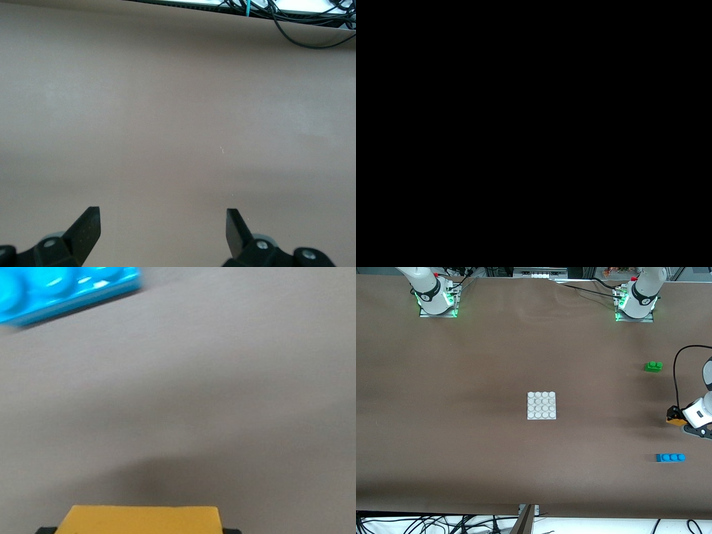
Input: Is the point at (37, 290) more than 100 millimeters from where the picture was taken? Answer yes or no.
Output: yes
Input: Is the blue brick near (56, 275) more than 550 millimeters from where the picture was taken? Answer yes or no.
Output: no
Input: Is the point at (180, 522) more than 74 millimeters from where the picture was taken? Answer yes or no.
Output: yes
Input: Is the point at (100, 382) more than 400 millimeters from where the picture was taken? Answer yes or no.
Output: no
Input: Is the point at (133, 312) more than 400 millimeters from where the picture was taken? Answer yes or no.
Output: no
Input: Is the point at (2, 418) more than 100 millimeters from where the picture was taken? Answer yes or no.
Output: yes
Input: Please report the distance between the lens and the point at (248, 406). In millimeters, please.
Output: 289 millimeters
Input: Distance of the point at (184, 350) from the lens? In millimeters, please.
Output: 282 millimeters
